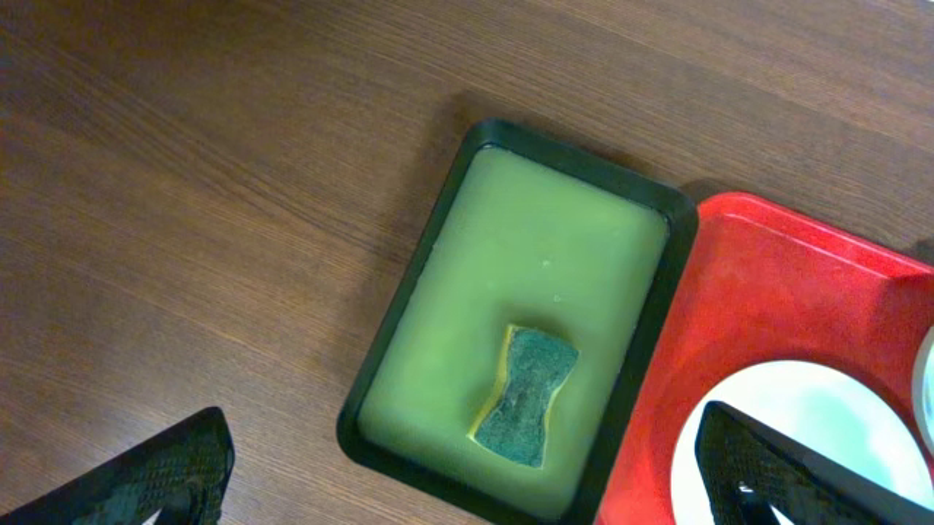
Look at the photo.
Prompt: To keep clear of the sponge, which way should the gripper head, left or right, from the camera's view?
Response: left

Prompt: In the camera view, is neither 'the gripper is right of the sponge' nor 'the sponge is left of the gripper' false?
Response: no

